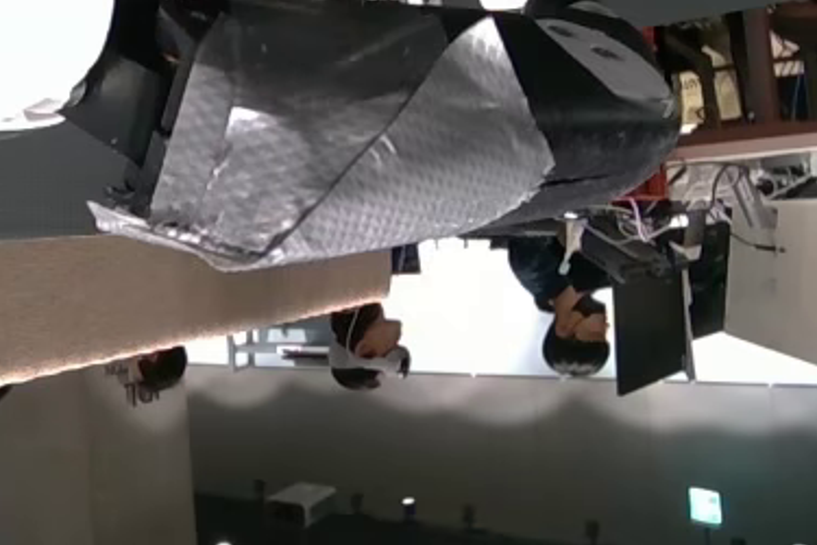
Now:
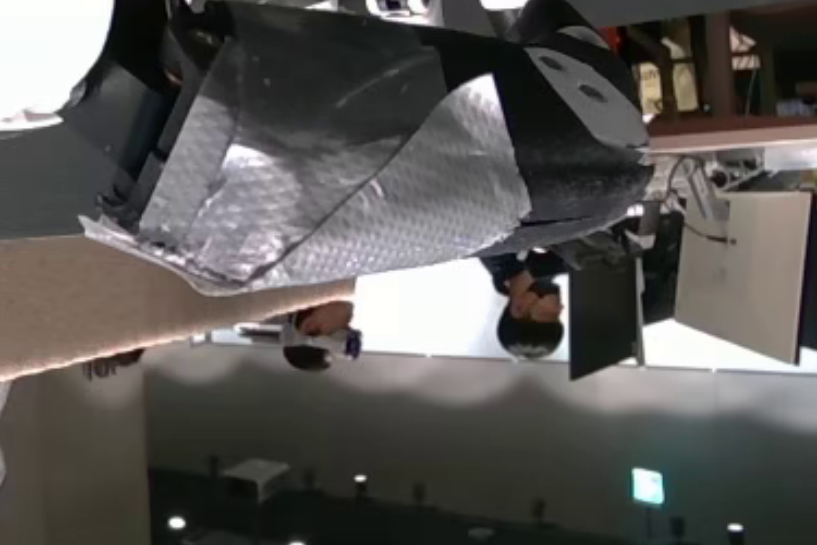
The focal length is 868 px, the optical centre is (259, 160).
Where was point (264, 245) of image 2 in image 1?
moved
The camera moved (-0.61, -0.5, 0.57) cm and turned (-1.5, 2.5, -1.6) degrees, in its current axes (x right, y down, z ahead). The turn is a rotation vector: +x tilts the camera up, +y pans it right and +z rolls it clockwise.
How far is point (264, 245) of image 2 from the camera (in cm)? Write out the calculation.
Match in image 1: it moved, so can't triangulate
Depth ≈ 12.0 cm
